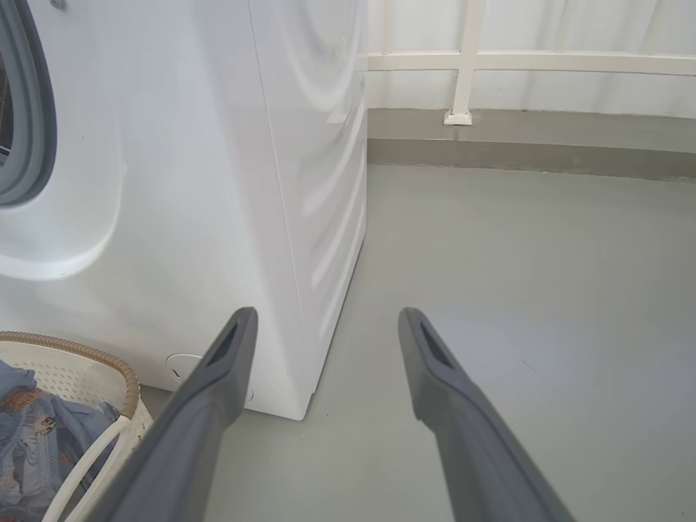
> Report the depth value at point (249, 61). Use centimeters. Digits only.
18.8
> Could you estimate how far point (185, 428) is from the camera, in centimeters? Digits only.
6.2
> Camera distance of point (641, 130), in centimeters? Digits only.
89.4
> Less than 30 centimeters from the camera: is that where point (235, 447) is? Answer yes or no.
no
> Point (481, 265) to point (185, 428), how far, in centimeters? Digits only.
63.0
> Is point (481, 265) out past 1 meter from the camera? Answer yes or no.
no
